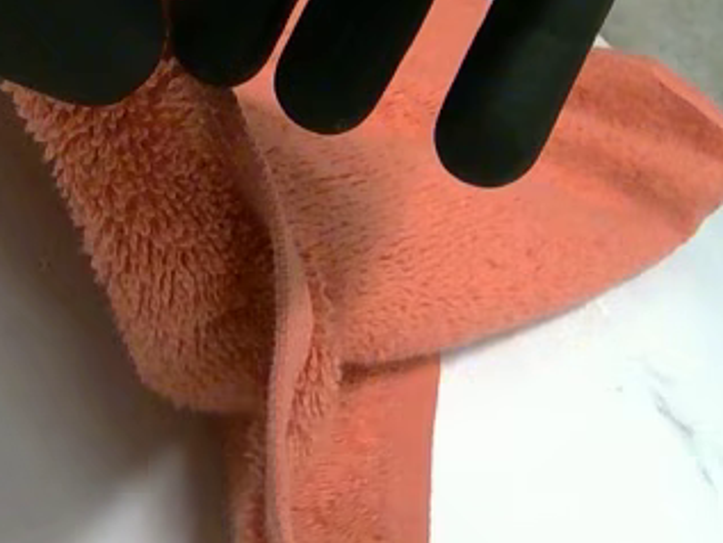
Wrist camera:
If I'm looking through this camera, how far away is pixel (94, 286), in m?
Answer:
0.174 metres
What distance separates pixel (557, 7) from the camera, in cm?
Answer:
12.1 centimetres
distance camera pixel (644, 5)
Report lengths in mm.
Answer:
641 millimetres
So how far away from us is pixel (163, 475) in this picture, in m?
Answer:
0.162 metres
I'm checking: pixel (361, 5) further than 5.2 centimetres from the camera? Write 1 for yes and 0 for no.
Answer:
1
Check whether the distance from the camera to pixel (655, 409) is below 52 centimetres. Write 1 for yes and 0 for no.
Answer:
1
